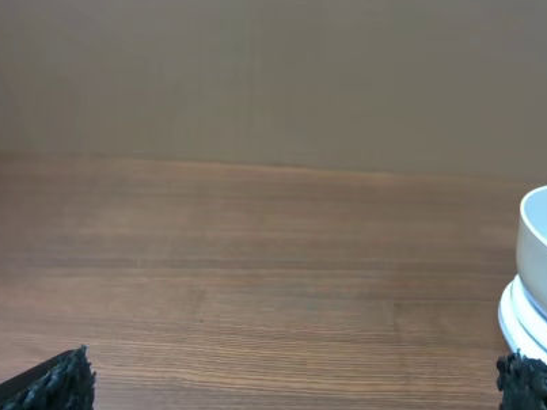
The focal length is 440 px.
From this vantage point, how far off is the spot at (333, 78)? The camera is 567 millimeters from the spot at (333, 78).
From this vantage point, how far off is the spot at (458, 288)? The camera is 389 millimeters from the spot at (458, 288).
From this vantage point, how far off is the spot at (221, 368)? The camera is 307 millimeters from the spot at (221, 368).
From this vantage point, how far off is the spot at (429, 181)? The camera is 596 millimeters from the spot at (429, 181).
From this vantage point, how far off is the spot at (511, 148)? The camera is 588 millimeters from the spot at (511, 148).
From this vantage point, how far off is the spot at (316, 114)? The camera is 591 millimeters from the spot at (316, 114).
